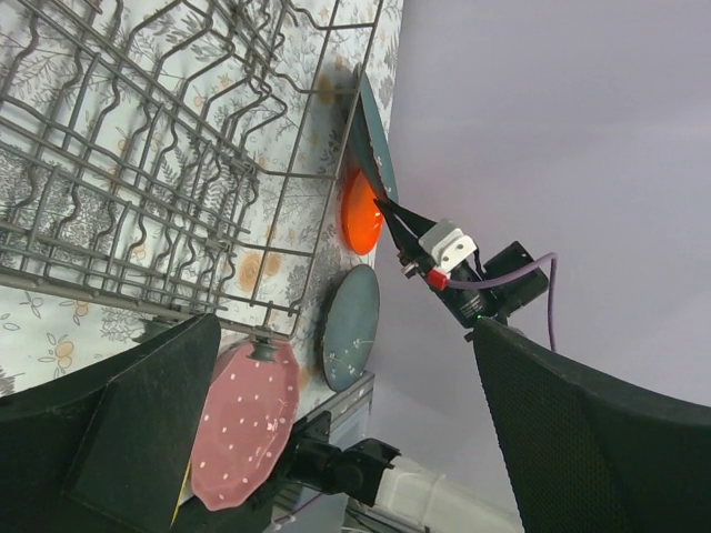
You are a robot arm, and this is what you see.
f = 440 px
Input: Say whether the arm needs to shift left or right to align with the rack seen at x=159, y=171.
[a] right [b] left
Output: b
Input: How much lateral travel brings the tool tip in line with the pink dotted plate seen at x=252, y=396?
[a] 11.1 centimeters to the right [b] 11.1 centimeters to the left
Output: b
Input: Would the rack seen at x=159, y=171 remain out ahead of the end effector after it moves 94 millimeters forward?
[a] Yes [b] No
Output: a
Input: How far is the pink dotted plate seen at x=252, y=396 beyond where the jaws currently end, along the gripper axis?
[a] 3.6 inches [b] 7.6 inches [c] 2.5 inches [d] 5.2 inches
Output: d
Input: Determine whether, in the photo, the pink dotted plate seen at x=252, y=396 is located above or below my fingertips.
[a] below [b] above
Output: a
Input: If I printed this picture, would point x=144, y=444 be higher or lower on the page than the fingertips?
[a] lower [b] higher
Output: a
